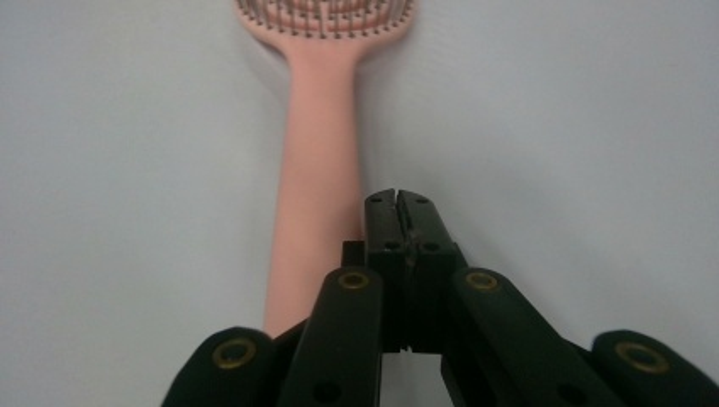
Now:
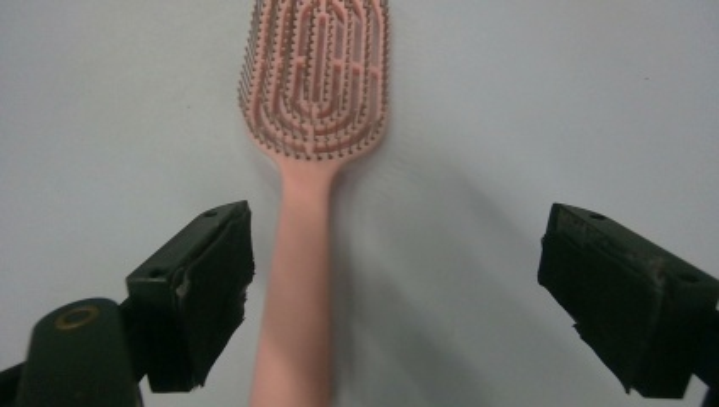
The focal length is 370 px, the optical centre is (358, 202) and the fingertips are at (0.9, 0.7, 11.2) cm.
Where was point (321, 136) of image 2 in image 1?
[337, 14]
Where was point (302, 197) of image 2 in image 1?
[318, 78]
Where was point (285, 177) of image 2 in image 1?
[294, 60]
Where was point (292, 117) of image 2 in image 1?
out of view
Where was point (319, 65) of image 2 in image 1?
out of view
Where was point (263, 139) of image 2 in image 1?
[262, 20]
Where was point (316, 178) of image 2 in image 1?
[334, 60]
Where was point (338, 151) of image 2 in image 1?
[360, 31]
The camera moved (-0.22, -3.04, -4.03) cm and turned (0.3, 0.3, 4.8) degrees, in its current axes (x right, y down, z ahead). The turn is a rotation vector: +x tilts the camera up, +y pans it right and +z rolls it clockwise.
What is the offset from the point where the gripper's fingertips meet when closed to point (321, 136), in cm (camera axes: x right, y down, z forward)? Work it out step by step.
In image 1: (337, 14)
Lens distortion: small
Without the rotation = (337, 14) rotated by (-0.3, -0.3, -4.8) degrees = (320, 19)
Shift in y = 19 − 136 = -117 px
Pixels from centre = 19 − 202 = -183 px
Depth = (focal length × move down − pixels from centre × move ahead) / shift = (370 × (-3.04) − (-183) × (-4.03)) / (-117) = (-1124.8 − 737.49) / (-117) = -1862.29 / (-117) = 15.9 cm
Right of the camera = (x − centre x) × depth / focal length = (321 − 358) × 15.9 / 370 = -1.6 cm
Down from the camera = (y − centre y) × depth / focal length = (136 − 202) × 15.9 / 370 = -2.8 cm
Offset = (right, down, depth) − fingertips = (-1.6, -2.8, 15.9) − (0.9, 0.7, 11.2) = (-2.5, -3.5, 4.7) cm
Between the fingers? no
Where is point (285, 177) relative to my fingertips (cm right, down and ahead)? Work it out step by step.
In image 1: (294, 60)
Lens distortion: small
Without the rotation = (294, 60) rotated by (-0.3, -0.3, -4.8) degrees = (281, 68)
Shift in y = 68 − 177 = -109 px
Pixels from centre = 68 − 202 = -134 px
Depth = (focal length × move down − pixels from centre × move ahead) / shift = (370 × (-3.04) − (-134) × (-4.03)) / (-109) = (-1124.8 − 540.02) / (-109) = -1664.82 / (-109) = 15.3 cm
Right of the camera = (x − centre x) × depth / focal length = (285 − 358) × 15.3 / 370 = -3.0 cm
Down from the camera = (y − centre y) × depth / focal length = (177 − 202) × 15.3 / 370 = -1.0 cm
Offset = (right, down, depth) − fingertips = (-3.0, -1.0, 15.3) − (0.9, 0.7, 11.2) = (-3.9, -1.7, 4.1) cm
Between the fingers? no
